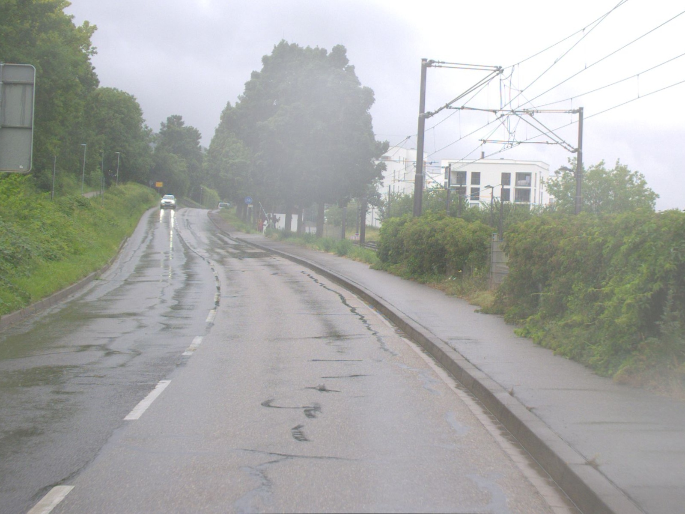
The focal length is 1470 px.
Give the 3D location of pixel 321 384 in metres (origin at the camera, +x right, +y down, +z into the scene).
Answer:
(-0.21, 1.24, 14.42)

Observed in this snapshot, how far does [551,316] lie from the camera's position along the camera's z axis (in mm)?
18542

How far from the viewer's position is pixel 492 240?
29271 millimetres

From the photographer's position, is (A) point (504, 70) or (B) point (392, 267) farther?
(A) point (504, 70)

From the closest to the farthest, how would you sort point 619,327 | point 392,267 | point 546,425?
point 546,425, point 619,327, point 392,267

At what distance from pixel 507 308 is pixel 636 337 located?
9.83m

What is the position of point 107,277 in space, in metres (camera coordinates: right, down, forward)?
(-6.11, 0.53, 38.16)

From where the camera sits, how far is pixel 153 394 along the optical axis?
45.4 ft

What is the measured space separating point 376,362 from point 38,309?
369 inches

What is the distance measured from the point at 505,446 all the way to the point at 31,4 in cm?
6759

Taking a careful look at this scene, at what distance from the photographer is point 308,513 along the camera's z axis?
8.01 meters

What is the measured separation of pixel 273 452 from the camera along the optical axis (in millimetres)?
10250

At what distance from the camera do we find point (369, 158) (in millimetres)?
75925

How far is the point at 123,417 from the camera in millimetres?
12026

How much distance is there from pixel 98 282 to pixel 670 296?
74.6ft

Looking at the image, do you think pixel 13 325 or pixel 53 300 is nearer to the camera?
pixel 13 325

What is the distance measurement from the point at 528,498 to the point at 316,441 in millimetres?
2491

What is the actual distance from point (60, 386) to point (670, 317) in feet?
19.4

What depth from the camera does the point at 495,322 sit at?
71.6 feet

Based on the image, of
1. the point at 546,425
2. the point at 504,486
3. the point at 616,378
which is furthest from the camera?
the point at 616,378

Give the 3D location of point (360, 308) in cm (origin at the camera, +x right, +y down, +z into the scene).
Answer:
(33, 95, 2720)

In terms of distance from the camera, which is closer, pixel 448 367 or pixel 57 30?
pixel 448 367

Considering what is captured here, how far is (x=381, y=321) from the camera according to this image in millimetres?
24091
